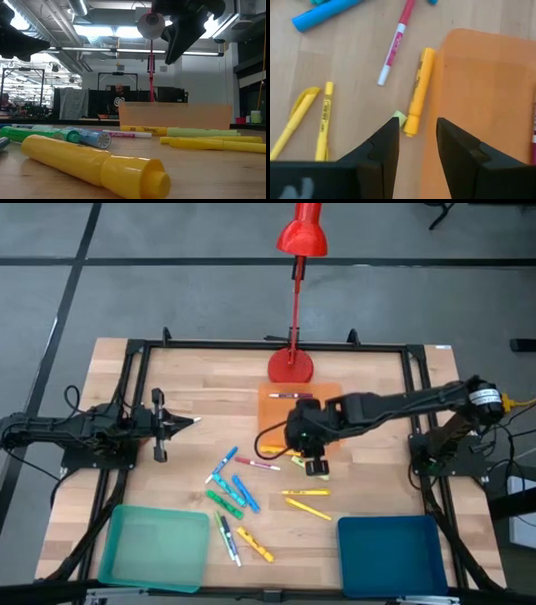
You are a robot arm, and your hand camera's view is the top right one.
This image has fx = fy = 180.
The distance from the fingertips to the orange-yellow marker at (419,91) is 13.5 centimeters.
